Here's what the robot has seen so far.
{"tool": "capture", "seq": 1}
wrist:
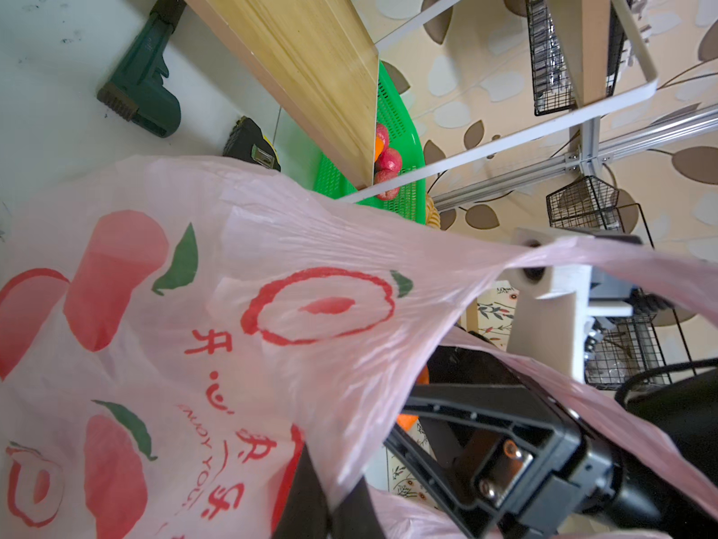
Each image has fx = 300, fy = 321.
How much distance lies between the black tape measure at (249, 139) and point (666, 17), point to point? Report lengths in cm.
68 centimetres.
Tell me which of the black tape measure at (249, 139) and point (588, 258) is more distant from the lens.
The black tape measure at (249, 139).
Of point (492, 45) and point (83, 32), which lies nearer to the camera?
Point (83, 32).
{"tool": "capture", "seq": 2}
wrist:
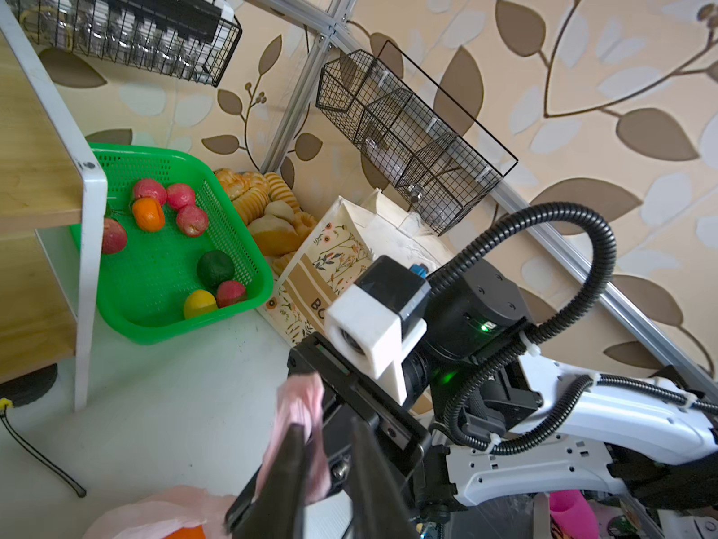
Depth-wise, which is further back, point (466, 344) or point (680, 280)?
Point (680, 280).
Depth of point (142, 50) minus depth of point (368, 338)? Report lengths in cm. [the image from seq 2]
19 centimetres.
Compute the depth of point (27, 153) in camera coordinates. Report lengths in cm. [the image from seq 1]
20 centimetres.
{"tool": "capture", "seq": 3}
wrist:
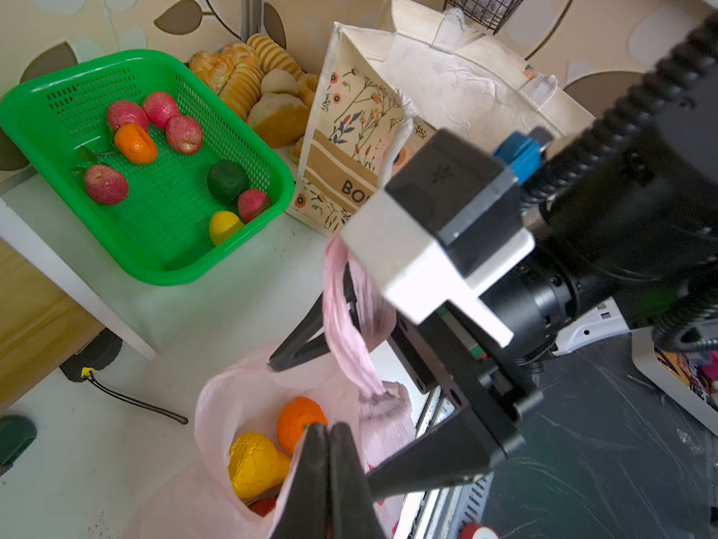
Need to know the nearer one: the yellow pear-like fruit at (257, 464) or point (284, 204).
The yellow pear-like fruit at (257, 464).
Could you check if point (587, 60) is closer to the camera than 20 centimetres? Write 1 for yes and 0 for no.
0
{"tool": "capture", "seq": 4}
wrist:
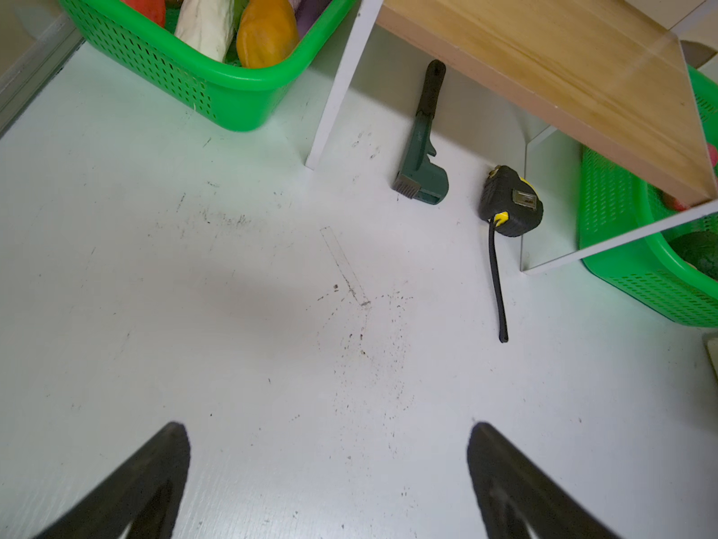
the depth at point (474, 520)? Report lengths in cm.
27 centimetres.
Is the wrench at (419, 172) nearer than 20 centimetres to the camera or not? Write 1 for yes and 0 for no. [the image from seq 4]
0
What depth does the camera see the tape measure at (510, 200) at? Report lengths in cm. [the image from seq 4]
37 centimetres.
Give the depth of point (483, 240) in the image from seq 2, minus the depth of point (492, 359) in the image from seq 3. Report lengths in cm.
4 centimetres.
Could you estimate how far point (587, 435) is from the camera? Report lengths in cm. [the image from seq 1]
13 centimetres.
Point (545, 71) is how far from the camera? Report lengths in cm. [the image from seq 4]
22 centimetres.
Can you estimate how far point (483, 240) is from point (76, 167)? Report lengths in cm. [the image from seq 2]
24 centimetres.
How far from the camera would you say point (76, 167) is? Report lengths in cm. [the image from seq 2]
16 centimetres.
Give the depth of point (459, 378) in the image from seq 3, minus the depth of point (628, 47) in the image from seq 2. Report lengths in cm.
-36 centimetres.
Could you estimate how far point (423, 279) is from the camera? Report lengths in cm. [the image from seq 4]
33 centimetres.
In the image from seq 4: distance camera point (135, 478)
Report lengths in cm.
7 centimetres.
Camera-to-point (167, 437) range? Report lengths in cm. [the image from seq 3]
36 centimetres.
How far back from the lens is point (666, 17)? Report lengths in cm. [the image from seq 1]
53 centimetres.
